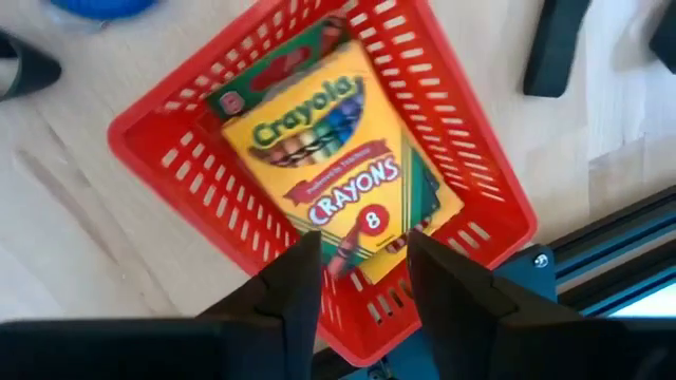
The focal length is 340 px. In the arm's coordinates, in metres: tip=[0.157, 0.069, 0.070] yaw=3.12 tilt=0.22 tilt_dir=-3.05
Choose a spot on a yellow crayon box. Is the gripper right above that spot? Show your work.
Yellow crayon box: at (337, 158)
Going straight down, the gripper lands at: (330, 184)
Error right in the image ≈ 0.004 m
Error up in the image ≈ 0.012 m
Image right, in the arm's axes = (cos(yaw), sin(yaw)) = (cos(3.12), sin(3.12)) = (-1.000, 0.022)
Image up, in the arm's axes = (-sin(yaw), cos(yaw)) = (-0.022, -1.000)
Move = error right * image right + error up * image up = 0.004 * (-1.000, 0.022) + 0.012 * (-0.022, -1.000) = (-0.004, -0.012) m
Goal = tip + move = (0.157, 0.069) + (-0.004, -0.012) = (0.153, 0.057) m
Length of the move = sqrt((-0.004)^2 + (-0.012)^2) = 0.013 m
Lined up (within 0.02 m)? 0.013 < 0.02, so yes
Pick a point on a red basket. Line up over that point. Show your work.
Red basket: at (224, 210)
Going straight down, the gripper lands at: (330, 184)
Error right in the image ≈ -0.048 m
Error up in the image ≈ -0.001 m
Image right, in the arm's axes = (cos(yaw), sin(yaw)) = (cos(3.12), sin(3.12)) = (-1.000, 0.022)
Image up, in the arm's axes = (-sin(yaw), cos(yaw)) = (-0.022, -1.000)
Move = error right * image right + error up * image up = -0.048 * (-1.000, 0.022) + (-0.001) * (-0.022, -1.000) = (0.048, 0.000) m
Goal = tip + move = (0.157, 0.069) + (0.048, 0.000) = (0.205, 0.069) m
Length of the move = sqrt(0.048^2 + 0.000^2) = 0.048 m
Lined up already (within 0.02 m)? 0.048 >= 0.02, so no
